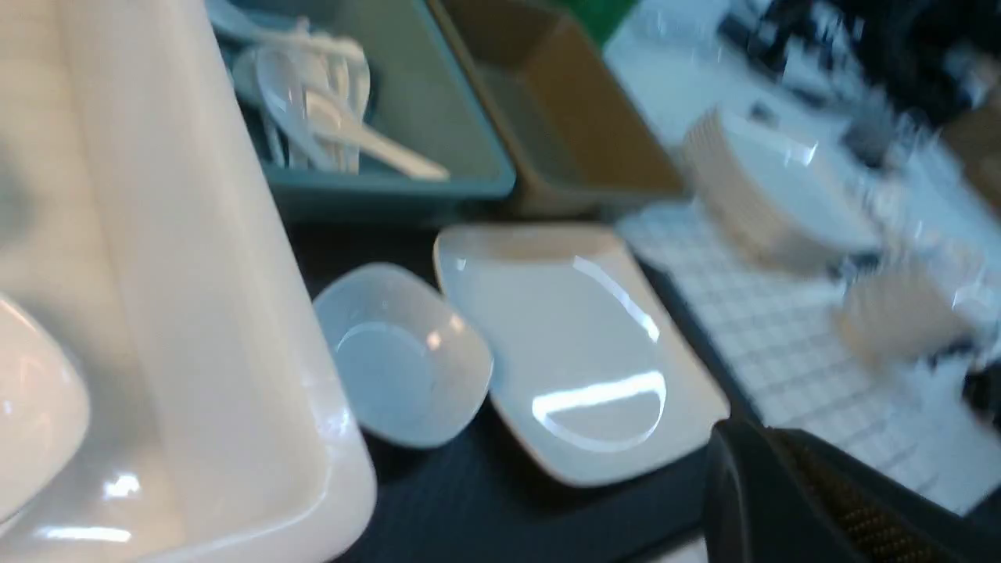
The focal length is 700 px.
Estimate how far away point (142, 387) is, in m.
0.371
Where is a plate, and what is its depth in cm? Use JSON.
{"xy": [610, 401], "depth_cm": 56.8}
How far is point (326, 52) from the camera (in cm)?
58.9
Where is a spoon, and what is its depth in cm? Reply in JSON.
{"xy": [279, 84], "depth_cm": 54.0}
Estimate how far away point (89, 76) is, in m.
0.429
